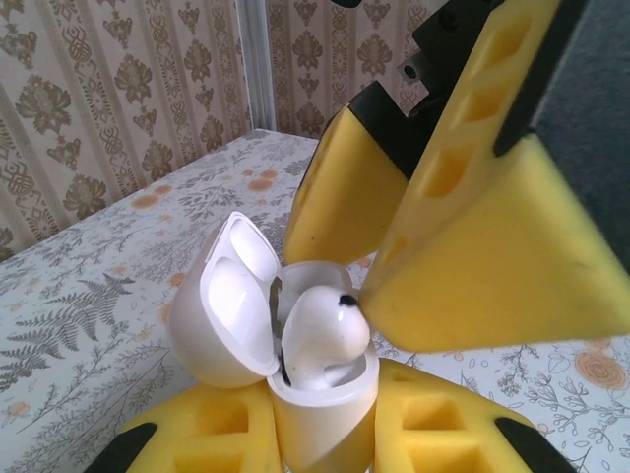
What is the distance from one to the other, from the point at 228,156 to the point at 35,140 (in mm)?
311

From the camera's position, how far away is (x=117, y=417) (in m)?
0.312

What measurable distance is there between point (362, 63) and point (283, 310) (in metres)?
0.719

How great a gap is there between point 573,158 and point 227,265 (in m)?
0.061

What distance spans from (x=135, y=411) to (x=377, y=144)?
0.303 meters

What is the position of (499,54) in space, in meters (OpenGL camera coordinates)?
(0.031, 0.032, -0.066)

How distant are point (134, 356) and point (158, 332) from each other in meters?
0.032

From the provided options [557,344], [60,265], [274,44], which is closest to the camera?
[557,344]

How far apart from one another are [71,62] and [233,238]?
0.568 m

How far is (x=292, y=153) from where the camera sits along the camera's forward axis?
0.734 metres

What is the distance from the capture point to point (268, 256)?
0.344 ft

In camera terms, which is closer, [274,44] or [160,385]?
[160,385]

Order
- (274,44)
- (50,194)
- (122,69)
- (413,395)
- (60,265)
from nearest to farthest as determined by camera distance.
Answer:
(413,395)
(60,265)
(50,194)
(122,69)
(274,44)

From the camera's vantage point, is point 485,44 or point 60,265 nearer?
point 485,44

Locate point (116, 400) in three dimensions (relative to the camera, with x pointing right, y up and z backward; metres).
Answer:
(-0.172, -0.139, -0.324)

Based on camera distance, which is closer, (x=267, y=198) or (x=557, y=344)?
(x=557, y=344)

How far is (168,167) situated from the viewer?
696mm

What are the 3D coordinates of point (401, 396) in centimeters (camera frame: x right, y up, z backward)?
(1.5, -2.8, -6.8)

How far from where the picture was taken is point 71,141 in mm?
533

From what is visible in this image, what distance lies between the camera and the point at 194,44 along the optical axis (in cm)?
67.7

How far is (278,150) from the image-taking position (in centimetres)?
74.9

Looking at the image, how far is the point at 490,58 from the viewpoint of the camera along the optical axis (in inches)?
2.62

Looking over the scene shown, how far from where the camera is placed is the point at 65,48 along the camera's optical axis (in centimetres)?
49.8
